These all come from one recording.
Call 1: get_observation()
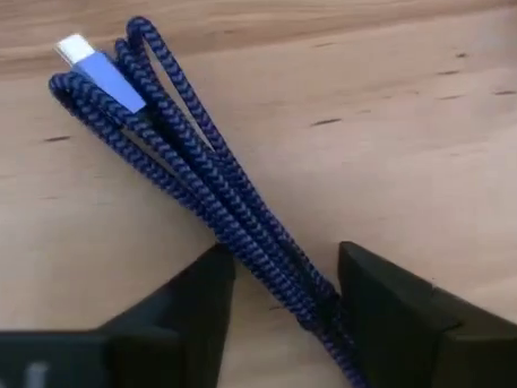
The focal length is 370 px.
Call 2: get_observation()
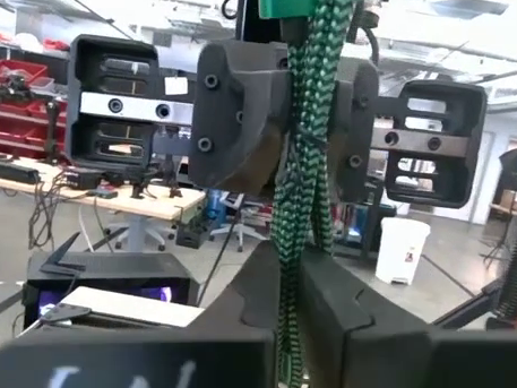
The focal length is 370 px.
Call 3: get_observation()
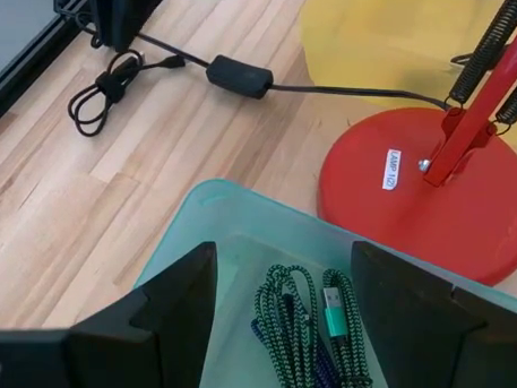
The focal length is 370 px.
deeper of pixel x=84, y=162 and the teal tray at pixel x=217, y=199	pixel x=84, y=162
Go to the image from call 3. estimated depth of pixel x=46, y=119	35.7 centimeters
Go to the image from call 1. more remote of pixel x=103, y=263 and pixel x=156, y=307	pixel x=103, y=263
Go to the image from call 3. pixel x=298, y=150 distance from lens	31.4 centimeters
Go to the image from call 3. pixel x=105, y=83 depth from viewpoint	34.8 centimeters
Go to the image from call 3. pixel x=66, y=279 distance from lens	28.0 centimeters
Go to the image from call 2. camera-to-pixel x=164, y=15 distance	472.9 centimeters
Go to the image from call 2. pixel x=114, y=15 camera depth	469.8 centimeters
